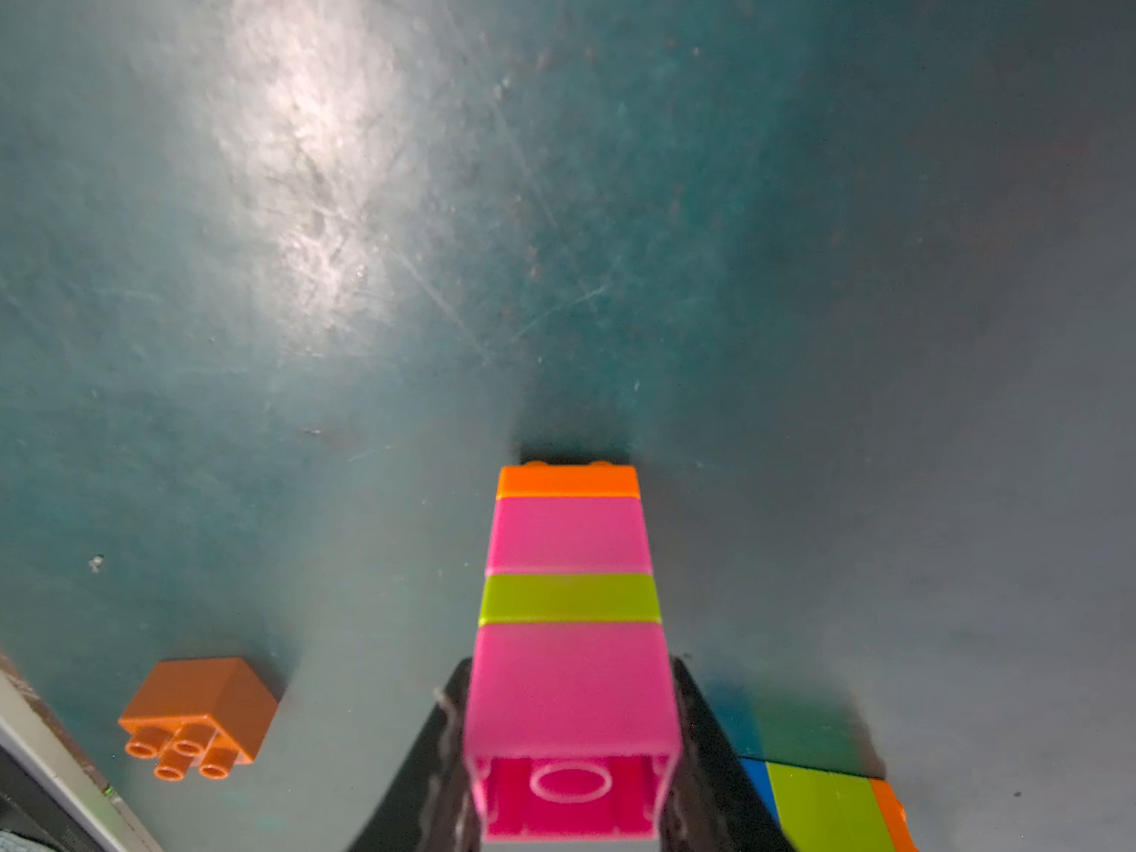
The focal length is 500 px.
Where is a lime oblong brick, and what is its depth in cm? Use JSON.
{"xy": [518, 597], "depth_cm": 8.8}
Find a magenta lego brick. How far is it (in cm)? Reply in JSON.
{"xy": [553, 536], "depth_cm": 9.9}
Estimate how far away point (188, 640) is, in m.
0.172
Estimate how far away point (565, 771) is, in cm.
8.0
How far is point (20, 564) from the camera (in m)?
0.152
